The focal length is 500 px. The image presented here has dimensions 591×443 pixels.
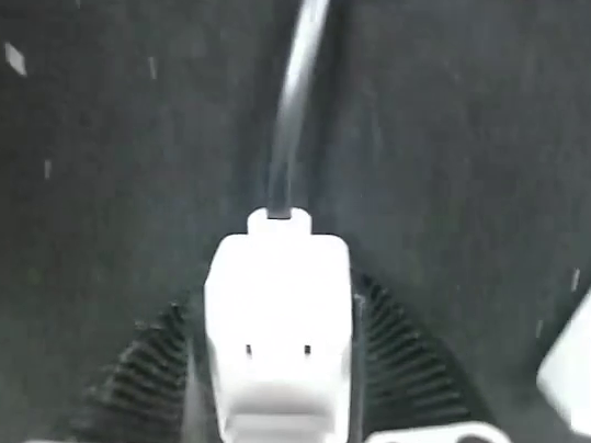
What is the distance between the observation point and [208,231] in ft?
0.394

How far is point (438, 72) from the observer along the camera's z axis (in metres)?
0.104

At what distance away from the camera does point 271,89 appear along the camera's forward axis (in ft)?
0.345

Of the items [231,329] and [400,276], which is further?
[400,276]

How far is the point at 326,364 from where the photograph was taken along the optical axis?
0.327 feet

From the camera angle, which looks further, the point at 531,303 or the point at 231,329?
the point at 531,303

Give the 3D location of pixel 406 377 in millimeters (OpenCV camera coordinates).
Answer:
(21, 29, 92)

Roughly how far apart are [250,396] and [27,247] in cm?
6.6

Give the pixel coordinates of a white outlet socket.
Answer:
[277,321]

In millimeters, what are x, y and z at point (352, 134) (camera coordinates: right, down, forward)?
(13, -19, 109)

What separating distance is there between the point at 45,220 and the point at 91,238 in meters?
0.011

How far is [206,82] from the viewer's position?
0.343ft

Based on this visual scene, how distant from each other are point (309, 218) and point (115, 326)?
0.061 meters

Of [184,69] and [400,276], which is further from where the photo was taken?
[400,276]

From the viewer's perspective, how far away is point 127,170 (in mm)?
113

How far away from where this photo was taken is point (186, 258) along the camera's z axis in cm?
12.3

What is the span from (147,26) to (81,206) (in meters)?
0.044

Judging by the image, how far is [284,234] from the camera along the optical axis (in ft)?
0.351
